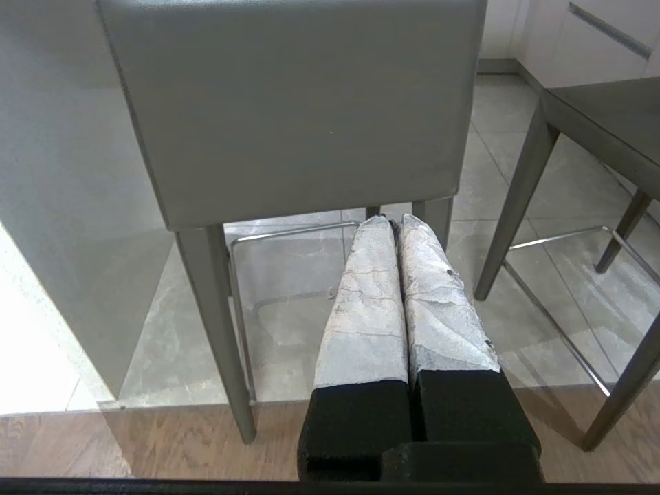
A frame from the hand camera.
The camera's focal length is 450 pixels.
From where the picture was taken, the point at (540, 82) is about 199 cm away.
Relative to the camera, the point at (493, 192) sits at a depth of 149 cm.
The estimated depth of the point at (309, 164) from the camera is 51 cm.
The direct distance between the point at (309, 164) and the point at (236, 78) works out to 12 cm.
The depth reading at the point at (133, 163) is 107 cm.
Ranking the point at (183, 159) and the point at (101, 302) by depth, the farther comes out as the point at (101, 302).
